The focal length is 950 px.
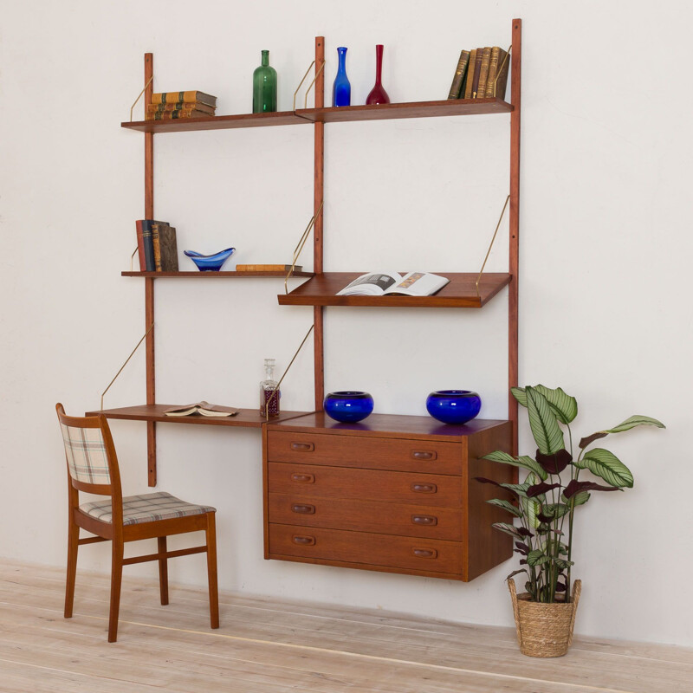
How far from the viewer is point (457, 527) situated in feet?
10.8

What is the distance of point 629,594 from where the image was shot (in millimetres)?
3502

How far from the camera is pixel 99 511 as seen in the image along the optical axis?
11.8ft

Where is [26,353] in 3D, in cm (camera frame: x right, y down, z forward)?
(-156, 4, 464)

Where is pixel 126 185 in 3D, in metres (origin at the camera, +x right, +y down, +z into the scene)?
(-1.01, -0.74, 4.36)

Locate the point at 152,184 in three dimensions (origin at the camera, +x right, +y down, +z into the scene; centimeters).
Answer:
(-87, -73, 429)

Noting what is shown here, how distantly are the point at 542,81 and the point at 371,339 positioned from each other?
1195mm

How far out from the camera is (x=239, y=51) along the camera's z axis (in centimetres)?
407

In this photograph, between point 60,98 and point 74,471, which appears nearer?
point 74,471

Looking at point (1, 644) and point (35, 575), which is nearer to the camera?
point (1, 644)

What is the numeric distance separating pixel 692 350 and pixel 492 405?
2.50ft

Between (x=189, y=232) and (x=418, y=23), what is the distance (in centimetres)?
134

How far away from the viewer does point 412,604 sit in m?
3.83

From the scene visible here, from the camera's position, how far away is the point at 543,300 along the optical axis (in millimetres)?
3596

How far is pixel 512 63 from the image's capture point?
3.57m

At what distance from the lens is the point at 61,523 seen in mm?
4570

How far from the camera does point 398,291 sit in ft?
11.4

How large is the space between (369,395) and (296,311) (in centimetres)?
58

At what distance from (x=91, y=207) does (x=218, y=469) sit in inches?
53.9

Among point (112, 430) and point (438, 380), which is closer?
point (438, 380)

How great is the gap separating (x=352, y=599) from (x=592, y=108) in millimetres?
2163
